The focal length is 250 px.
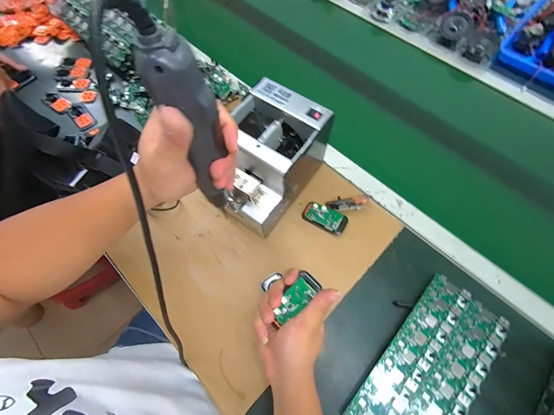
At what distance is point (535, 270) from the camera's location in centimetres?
69.1

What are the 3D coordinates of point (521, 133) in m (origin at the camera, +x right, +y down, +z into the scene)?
(0.575, -0.174, 0.587)

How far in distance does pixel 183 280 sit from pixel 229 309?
8.6 centimetres

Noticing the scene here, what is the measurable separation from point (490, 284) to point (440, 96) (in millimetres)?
500

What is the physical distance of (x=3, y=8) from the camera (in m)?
0.688

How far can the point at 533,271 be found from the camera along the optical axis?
693 millimetres

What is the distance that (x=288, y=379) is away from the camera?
275mm

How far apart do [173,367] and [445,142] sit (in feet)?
2.514

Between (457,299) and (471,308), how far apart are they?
0.97 inches

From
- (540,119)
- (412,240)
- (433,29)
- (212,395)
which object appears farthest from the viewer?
(433,29)

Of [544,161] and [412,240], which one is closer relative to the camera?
[412,240]

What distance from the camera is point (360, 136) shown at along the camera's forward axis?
2.341ft

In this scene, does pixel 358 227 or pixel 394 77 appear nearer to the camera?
pixel 358 227

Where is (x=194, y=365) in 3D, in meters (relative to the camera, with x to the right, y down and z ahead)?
(-0.118, 0.225, 0.354)

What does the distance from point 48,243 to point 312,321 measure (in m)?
0.301

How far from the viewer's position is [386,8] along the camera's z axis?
2.216 ft

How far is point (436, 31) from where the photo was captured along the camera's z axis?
0.654m

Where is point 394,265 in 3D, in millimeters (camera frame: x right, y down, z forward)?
(195, 97, 413)

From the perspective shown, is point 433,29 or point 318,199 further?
point 433,29

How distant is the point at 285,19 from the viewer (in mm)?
862

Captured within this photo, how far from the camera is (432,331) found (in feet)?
1.172

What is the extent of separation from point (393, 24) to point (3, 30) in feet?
3.400

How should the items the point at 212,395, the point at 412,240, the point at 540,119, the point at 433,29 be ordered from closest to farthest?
the point at 212,395, the point at 412,240, the point at 540,119, the point at 433,29
